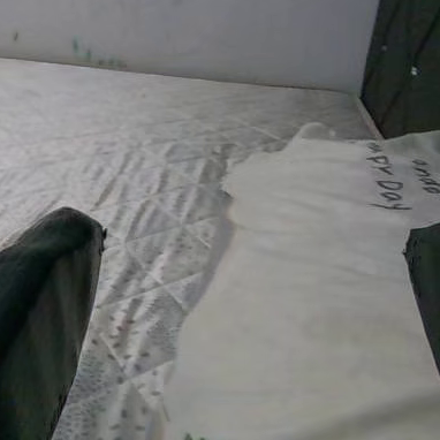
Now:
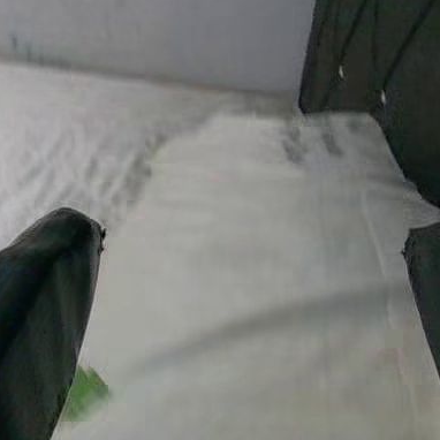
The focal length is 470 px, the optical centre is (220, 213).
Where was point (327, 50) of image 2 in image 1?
[397, 47]
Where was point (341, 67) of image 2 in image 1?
[415, 68]
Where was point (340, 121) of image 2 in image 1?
[427, 142]
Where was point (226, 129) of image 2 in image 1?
[309, 156]
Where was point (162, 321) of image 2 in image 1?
[284, 398]
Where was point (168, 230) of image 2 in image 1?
[271, 284]
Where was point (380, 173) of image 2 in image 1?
out of view
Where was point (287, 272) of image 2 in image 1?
[410, 346]
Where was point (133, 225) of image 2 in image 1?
[229, 271]
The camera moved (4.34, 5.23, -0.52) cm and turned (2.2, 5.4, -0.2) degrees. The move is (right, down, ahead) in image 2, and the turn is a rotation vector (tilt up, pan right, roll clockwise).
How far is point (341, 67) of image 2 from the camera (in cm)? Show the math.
Match in image 1: (415, 68)
Lens distortion: small
Without the rotation = (415, 68) rotated by (-2.2, -5.4, 0.2) degrees = (364, 93)
Disparity in y = 93 − 67 = 26 px
Pixels from centre = 93 − 213 = -120 px
Depth = (focal length × move down − pixels from centre × move ahead) / disparity = (470 × 5.23 − (-120) × (-0.52)) / 26 = (2458.1 − 62.4) / 26 = 2395.7 / 26 = 92.1 cm
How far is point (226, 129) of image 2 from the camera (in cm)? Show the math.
Match in image 1: (309, 156)
Lens distortion: small
Without the rotation = (309, 156) rotated by (-2.2, -5.4, 0.2) degrees = (264, 175)
Disparity in y = 175 − 129 = 46 px
Pixels from centre = 175 − 213 = -38 px
Depth = (focal length × move down − pixels from centre × move ahead) / disparity = (470 × 5.23 − (-38) × (-0.52)) / 46 = (2458.1 − 19.76) / 46 = 2438.34 / 46 = 53.0 cm
